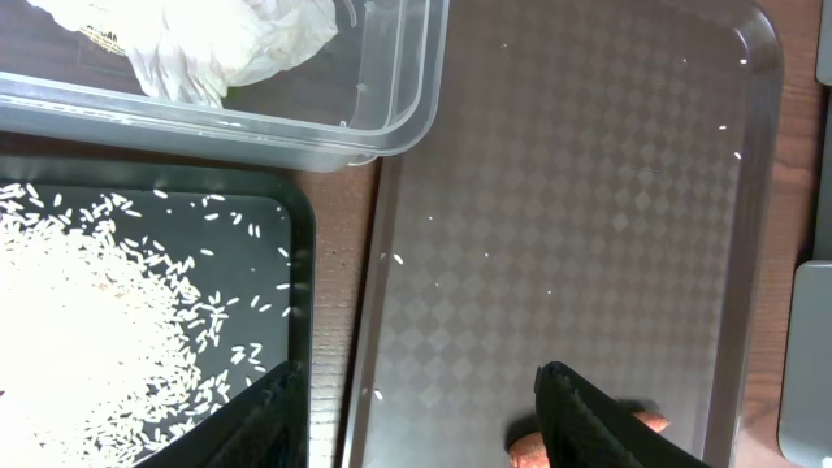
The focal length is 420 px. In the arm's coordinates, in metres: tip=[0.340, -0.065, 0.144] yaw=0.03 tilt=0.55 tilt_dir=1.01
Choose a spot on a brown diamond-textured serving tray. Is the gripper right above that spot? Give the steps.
Brown diamond-textured serving tray: at (570, 212)
Going straight down, the gripper lands at: (331, 292)
Gap right in the picture ≈ 0.157 m
Gap up in the picture ≈ 0.047 m
Picture right, in the arm's axes = (cos(yaw), sin(yaw)) = (cos(0.03), sin(0.03)) = (1.000, 0.030)
Picture up, in the arm's axes = (-sin(yaw), cos(yaw)) = (-0.030, 1.000)
Move = gap right × picture right + gap up × picture up = 0.157 × (1.000, 0.030) + 0.047 × (-0.030, 1.000) = (0.156, 0.052) m
Target = tip + move = (0.340, -0.065) + (0.156, 0.052) = (0.496, -0.013) m
Distance to move = √(0.156² + 0.052²) = 0.164 m
Lined up (within 0.02 m)? 0.164 ≥ 0.02, so no
